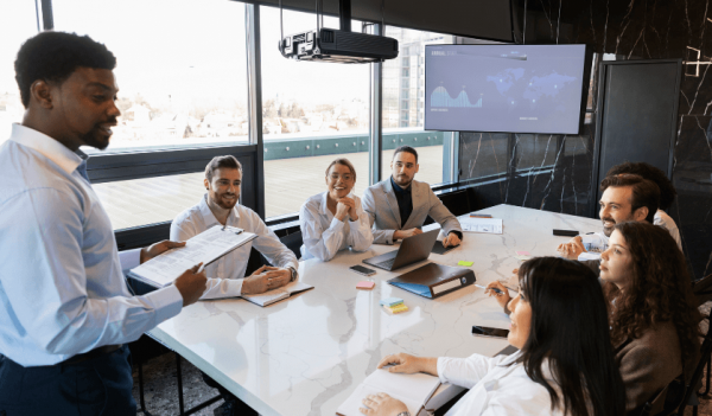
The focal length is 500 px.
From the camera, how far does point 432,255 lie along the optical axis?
9.52 ft

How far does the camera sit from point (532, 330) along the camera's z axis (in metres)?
1.18

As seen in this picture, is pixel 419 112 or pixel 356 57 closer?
pixel 356 57

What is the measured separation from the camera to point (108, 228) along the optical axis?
4.16ft

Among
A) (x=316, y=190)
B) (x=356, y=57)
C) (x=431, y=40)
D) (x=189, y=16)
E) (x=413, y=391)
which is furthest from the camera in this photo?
(x=431, y=40)

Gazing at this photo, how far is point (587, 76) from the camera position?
15.1 feet

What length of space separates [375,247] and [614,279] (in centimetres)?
167

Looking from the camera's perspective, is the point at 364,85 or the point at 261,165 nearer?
the point at 261,165

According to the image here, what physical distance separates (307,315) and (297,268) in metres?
0.53

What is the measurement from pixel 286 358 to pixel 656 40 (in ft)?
15.0

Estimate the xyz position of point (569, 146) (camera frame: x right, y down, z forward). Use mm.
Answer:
(2194, -635, 5109)

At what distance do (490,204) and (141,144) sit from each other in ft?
12.9

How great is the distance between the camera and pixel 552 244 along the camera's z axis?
312 centimetres

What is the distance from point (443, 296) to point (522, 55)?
10.7 feet

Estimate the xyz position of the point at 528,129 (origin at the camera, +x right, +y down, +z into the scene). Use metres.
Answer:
(1.66, -0.75, 4.78)

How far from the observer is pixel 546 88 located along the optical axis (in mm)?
4656

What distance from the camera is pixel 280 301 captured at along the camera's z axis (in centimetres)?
215

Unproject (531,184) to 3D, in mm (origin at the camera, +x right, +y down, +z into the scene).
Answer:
(1924, -261, 5453)

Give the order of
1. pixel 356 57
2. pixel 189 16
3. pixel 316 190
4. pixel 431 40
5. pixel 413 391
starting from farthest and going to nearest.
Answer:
1. pixel 431 40
2. pixel 316 190
3. pixel 189 16
4. pixel 356 57
5. pixel 413 391

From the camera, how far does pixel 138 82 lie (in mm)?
3119

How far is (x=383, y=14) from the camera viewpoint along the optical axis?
406cm

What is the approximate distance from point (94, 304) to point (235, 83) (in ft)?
8.93

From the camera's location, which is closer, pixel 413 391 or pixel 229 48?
pixel 413 391
